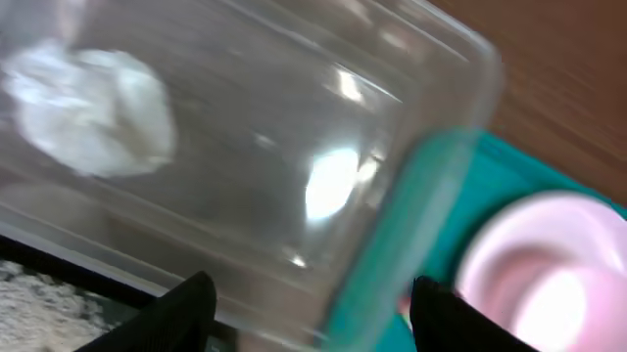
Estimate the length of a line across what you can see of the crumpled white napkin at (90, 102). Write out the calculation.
True size ~ 8.4 cm
Edge pixels: (84, 174), (96, 49)
Size in the image = sqrt((96 - 84)**2 + (174 - 49)**2) = 126 px
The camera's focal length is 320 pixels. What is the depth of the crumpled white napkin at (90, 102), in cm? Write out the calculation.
Distance from the camera = focal length * true size / size in the image = 320 * 8.4 / 126 = 21.3 cm
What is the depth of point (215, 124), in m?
0.246
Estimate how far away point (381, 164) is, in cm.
26.4
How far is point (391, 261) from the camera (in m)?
0.268
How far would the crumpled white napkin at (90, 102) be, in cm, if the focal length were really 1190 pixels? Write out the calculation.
Distance from the camera = focal length * true size / size in the image = 1190 * 8.4 / 126 = 79.3 cm
